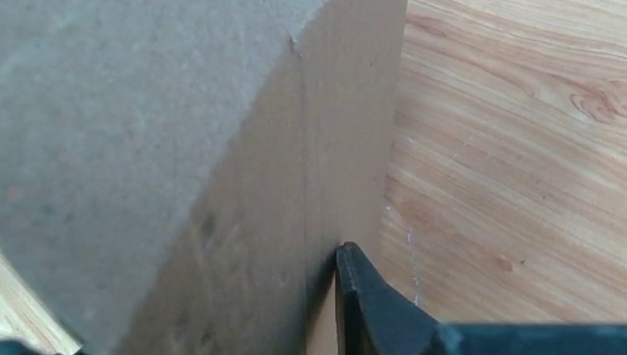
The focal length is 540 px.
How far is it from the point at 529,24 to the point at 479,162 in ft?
0.299

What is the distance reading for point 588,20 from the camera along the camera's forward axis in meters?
0.295

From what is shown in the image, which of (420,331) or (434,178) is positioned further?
(434,178)

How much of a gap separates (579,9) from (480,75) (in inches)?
2.67

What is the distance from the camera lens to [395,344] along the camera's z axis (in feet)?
0.251

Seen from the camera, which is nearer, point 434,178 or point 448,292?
point 448,292

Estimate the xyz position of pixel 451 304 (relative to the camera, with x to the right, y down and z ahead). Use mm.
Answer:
(67, 61, 255)

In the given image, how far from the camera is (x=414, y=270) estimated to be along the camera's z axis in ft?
0.872

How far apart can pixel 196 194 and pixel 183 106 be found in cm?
1.1

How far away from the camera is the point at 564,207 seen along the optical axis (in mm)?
259

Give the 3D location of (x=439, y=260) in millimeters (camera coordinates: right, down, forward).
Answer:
(63, 42, 264)

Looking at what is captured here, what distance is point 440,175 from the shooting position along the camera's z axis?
11.09 inches

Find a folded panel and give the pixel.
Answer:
(173, 136)

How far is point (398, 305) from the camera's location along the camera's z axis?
0.095m

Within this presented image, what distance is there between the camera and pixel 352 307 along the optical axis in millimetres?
95

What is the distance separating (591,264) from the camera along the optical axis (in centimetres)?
24.6
